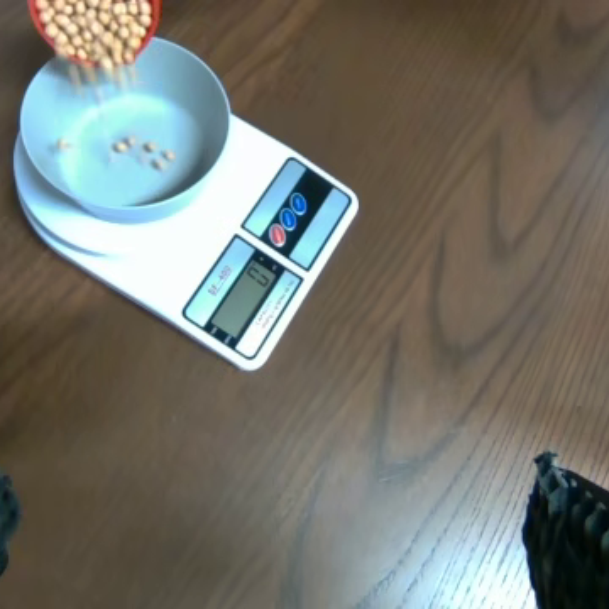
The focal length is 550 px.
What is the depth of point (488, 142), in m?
0.447
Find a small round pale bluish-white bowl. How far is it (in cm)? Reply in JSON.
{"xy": [163, 104], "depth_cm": 36.7}
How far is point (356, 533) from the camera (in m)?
0.343
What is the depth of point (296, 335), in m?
0.377
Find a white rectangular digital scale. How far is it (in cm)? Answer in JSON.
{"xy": [220, 264], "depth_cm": 36.4}
